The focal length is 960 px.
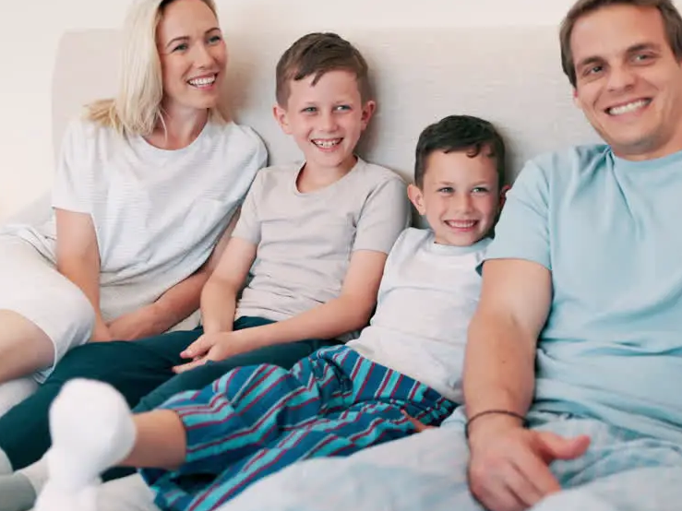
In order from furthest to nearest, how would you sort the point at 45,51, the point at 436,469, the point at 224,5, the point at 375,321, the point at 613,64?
the point at 45,51 > the point at 224,5 > the point at 375,321 > the point at 613,64 > the point at 436,469

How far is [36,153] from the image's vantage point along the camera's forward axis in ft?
9.07

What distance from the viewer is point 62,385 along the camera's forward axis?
4.91 feet

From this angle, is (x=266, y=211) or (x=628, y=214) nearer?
(x=628, y=214)

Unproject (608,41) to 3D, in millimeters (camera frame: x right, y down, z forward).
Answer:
(378, -301, 1341)

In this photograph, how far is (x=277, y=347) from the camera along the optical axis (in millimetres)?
1577

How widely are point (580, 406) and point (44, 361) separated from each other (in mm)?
863

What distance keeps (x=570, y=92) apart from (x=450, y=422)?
0.64 meters

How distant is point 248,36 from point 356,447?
3.61ft

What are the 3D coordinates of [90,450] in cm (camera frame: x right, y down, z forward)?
(-24, 19, 94)

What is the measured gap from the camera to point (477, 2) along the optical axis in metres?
1.88

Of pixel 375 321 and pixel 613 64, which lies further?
pixel 375 321

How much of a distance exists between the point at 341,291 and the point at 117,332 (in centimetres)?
44

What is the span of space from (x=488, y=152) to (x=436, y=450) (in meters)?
0.62

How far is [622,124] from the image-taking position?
132 cm

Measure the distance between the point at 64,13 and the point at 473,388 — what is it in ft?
5.91

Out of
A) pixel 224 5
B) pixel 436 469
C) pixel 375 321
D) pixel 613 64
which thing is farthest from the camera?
pixel 224 5

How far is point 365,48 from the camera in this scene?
1831 mm

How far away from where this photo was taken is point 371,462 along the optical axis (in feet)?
3.49

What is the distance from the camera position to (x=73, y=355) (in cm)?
159

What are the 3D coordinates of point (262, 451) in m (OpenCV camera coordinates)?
(-0.09, 0.24, 1.17)

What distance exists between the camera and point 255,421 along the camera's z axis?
1.21m

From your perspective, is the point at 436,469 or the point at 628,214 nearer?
the point at 436,469
